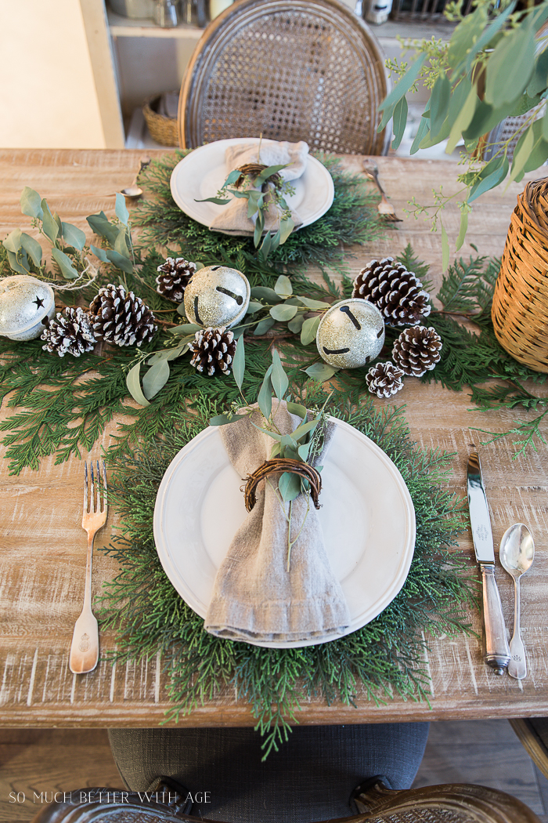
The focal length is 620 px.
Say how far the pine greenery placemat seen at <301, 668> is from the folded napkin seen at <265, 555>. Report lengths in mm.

113 millimeters

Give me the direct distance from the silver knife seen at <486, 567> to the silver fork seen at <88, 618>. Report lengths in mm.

421 millimeters

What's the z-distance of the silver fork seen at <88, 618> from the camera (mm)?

622 millimeters

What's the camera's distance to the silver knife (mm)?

670 millimeters

